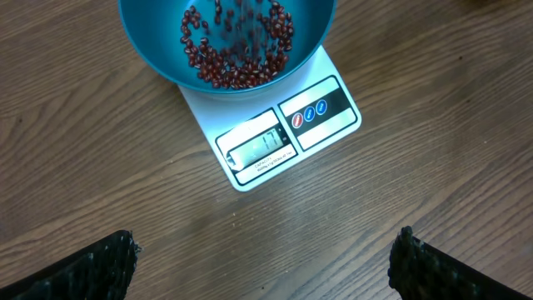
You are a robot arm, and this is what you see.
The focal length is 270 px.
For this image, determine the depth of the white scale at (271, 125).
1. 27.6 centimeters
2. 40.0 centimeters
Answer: 1. 27.6 centimeters
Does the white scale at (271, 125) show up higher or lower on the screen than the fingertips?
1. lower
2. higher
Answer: 2. higher
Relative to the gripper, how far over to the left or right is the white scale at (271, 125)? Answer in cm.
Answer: right 0.3 centimeters
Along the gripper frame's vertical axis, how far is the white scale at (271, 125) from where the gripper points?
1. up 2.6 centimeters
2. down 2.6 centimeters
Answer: 2. down 2.6 centimeters
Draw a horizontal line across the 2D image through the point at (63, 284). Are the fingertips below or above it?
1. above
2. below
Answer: 1. above
